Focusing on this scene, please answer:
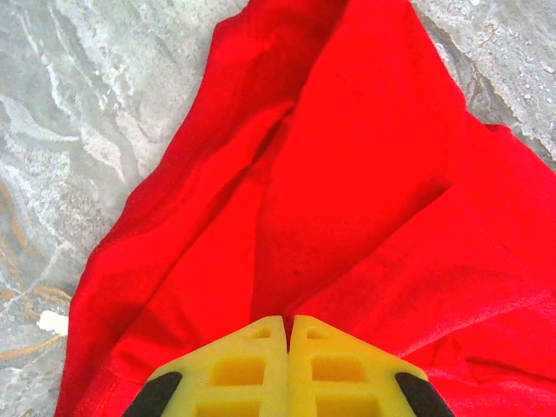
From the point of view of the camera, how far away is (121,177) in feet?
0.58

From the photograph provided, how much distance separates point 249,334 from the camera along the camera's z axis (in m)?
0.08

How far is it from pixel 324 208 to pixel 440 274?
0.08 m

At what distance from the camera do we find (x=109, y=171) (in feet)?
0.57

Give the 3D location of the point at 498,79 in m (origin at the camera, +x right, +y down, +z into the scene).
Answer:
(0.157, -0.094, 0.244)

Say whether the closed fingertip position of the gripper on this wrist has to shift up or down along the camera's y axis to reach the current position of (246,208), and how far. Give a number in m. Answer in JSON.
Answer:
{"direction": "up", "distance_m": 0.035}

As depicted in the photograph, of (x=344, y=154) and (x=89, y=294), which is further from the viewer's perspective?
(x=344, y=154)

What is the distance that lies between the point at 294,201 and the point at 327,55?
8.4cm

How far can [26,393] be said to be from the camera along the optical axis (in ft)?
0.56

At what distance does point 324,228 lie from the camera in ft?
0.61

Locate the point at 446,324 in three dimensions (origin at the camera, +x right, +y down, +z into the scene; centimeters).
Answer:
(9.6, 6.7, 19.7)

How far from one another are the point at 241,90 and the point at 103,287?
123 millimetres

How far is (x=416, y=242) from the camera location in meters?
0.20

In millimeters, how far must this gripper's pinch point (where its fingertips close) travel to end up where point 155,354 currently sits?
102

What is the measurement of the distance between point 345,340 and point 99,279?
13.5 centimetres

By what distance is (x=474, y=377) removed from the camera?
0.787 feet

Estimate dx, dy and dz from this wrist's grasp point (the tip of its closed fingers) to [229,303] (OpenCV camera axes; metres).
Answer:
(-0.030, 0.017, 0.096)

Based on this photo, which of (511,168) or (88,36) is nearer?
(88,36)

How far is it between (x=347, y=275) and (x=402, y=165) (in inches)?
3.00

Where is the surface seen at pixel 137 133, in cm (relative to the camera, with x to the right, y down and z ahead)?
(-7.6, -4.0, 17.8)

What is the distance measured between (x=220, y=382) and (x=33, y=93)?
6.69 inches

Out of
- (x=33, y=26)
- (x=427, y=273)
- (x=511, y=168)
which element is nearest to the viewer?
(x=33, y=26)

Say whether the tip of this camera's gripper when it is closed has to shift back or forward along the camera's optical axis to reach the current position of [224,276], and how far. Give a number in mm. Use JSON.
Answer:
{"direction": "forward", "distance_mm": 96}

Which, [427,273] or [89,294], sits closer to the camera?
[89,294]

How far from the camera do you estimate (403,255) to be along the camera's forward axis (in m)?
0.20

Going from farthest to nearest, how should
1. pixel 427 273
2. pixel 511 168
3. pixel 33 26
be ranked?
1. pixel 511 168
2. pixel 427 273
3. pixel 33 26

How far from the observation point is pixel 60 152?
168 mm
